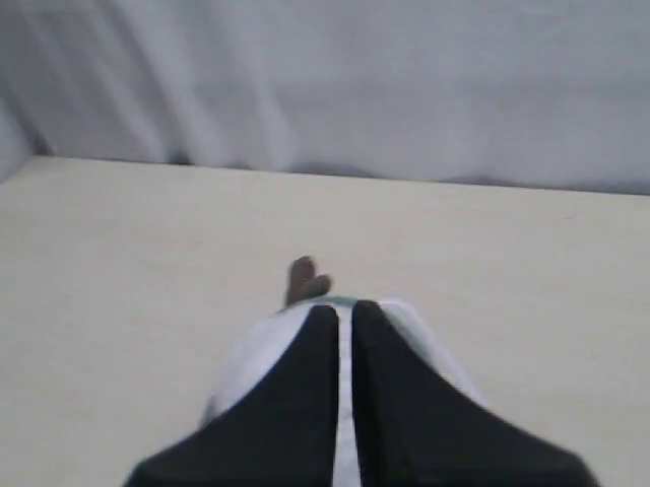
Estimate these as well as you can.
is the camera less than 0.25m away from the spot at (29,348) no
I'd like the distance from the camera to the spot at (299,108). About 0.579m from the camera.
What's the straight distance from the spot at (299,108) over to the spot at (539,337)? About 0.348m.
